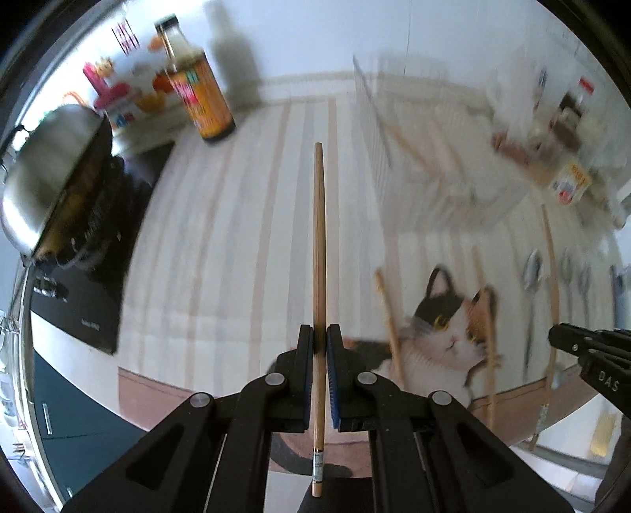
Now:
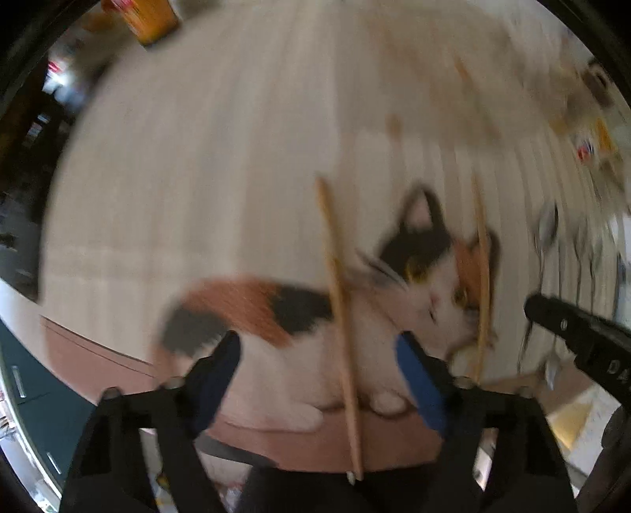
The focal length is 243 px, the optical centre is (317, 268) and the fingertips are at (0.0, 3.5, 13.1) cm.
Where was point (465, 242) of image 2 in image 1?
[470, 299]
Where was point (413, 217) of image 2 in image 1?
[434, 286]
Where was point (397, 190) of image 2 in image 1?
[424, 270]
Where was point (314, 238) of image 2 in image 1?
[376, 309]
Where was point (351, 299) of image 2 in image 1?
[402, 345]
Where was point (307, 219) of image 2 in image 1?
[370, 298]
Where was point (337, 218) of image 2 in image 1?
[389, 295]
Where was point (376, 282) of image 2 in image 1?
[416, 333]
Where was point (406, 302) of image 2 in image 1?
[436, 344]
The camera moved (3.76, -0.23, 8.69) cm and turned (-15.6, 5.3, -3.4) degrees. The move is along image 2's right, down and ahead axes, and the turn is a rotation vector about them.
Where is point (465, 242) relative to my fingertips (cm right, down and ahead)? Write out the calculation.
In image 1: (470, 299)
Lens distortion: too large to triangulate
Depth by eye ≈ 15.2 cm
Right of the camera ≈ 10.8 cm
Down from the camera ≈ -1.9 cm
Offset = (right, down, depth) − fingertips = (10.8, -1.9, 15.2) − (0.0, 3.5, 13.1) = (10.8, -5.4, 2.1) cm
Between the fingers? no
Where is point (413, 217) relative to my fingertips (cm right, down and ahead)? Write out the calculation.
In image 1: (434, 286)
Lens distortion: too large to triangulate
Depth by eye ≈ 15.3 cm
Right of the camera ≈ 6.6 cm
Down from the camera ≈ -3.5 cm
Offset = (right, down, depth) − fingertips = (6.6, -3.5, 15.3) − (0.0, 3.5, 13.1) = (6.6, -7.0, 2.2) cm
Between the fingers? no
